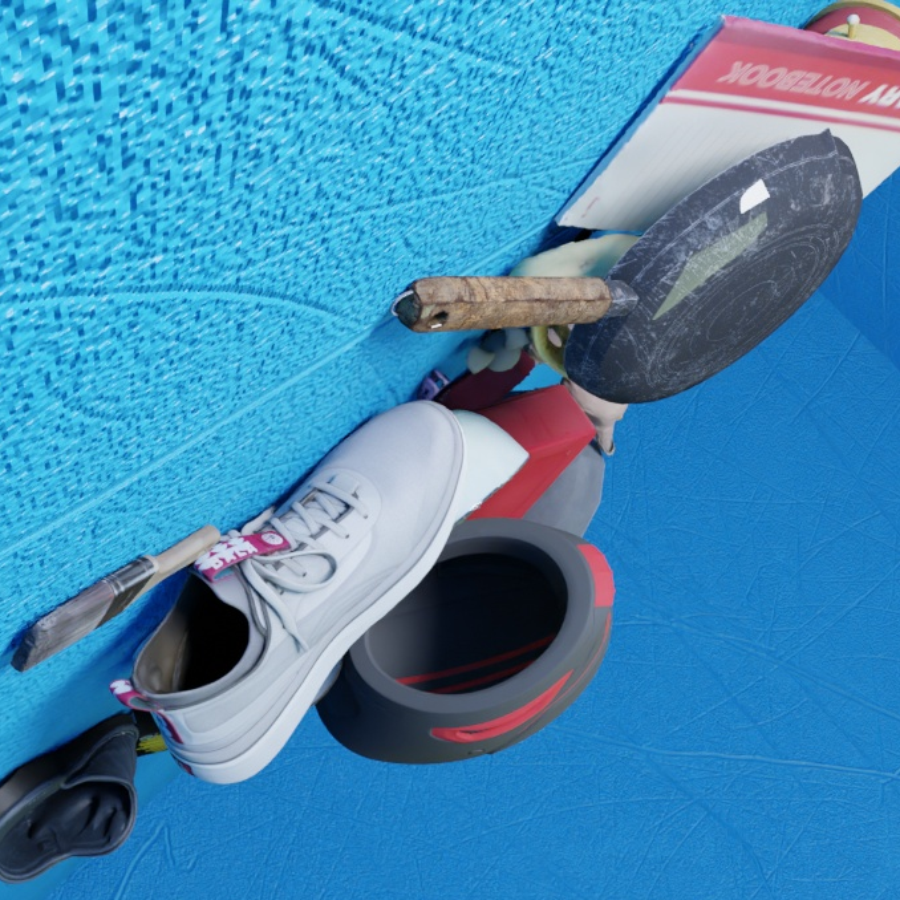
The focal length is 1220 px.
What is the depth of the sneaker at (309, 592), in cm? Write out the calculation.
Opposite edges: (442, 406), (167, 744)
Real span parallel to the image plane: about 24.9 cm
Span in the image = sqrt((442 - 167)^2 + (744 - 406)^2) = 436 px
Depth = focal length * real span / span in the image = 1220 * 24.9 / 436 = 69.7 cm
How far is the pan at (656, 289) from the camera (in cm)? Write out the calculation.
Opposite edges: (397, 320), (850, 150)
Real span parallel to the image plane: about 26.1 cm
Span in the image = sqrt((850 - 397)^2 + (320 - 150)^2) = 484 px
Depth = focal length * real span / span in the image = 1220 * 26.1 / 484 = 65.8 cm
